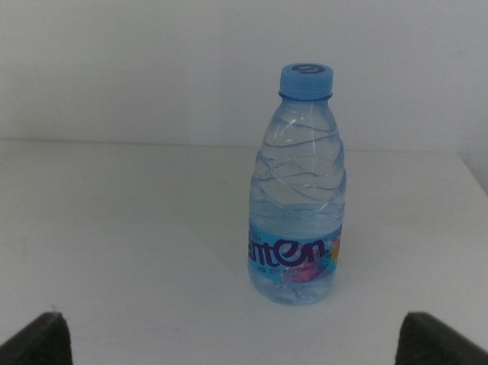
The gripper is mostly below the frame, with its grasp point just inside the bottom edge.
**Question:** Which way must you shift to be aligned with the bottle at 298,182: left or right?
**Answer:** Right

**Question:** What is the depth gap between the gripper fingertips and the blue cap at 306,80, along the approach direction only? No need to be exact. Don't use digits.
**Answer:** Two hundred twenty millimetres

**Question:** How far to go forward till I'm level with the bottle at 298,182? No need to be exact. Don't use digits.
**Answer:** Two hundred twenty-four millimetres

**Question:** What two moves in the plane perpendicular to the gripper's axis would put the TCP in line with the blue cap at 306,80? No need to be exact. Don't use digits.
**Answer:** Right: fifty-two millimetres / up: thirty-eight millimetres

